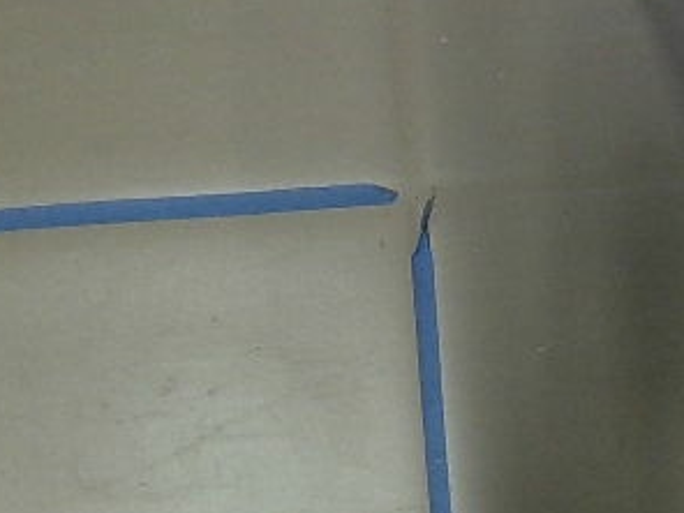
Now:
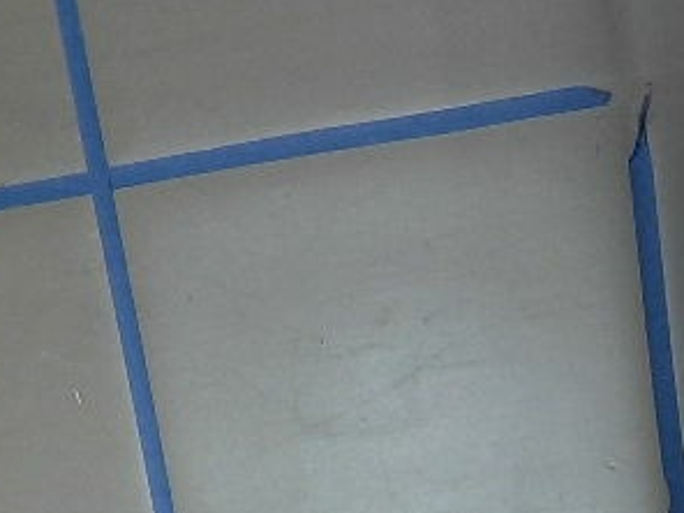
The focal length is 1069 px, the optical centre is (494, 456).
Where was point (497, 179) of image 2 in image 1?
[287, 263]
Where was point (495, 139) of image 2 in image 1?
[286, 226]
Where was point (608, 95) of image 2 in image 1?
[395, 195]
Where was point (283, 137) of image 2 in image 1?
[74, 205]
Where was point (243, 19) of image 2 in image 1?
[40, 87]
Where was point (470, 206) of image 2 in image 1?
[259, 287]
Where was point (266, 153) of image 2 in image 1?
[57, 219]
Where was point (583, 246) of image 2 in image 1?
[366, 332]
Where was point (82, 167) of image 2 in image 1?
out of view
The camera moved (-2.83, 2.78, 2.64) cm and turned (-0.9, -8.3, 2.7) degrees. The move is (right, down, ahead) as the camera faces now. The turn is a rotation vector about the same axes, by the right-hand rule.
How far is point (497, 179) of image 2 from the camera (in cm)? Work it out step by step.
In image 1: (287, 263)
Lens distortion: small
Without the rotation = (287, 263) rotated by (0.9, 8.3, -2.7) degrees = (435, 255)
Parallax in y = 255 - 179 = 76 px
Pixels from centre = 255 - 456 = -201 px
Depth = (focal length × move down - pixels from centre × move ahead) / parallax = (1069 × 2.78 - (-201) × 2.64) / 76 = (2971.82 - (-530.64)) / 76 = 3502.46 / 76 = 46.1 cm
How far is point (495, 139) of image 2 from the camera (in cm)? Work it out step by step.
In image 1: (286, 226)
Lens distortion: small
Without the rotation = (286, 226) rotated by (0.9, 8.3, -2.7) degrees = (432, 219)
Parallax in y = 219 - 139 = 80 px
Pixels from centre = 219 - 456 = -237 px
Depth = (focal length × move down - pixels from centre × move ahead) / parallax = (1069 × 2.78 - (-237) × 2.64) / 80 = (2971.82 - (-625.68)) / 80 = 3597.5 / 80 = 45.0 cm
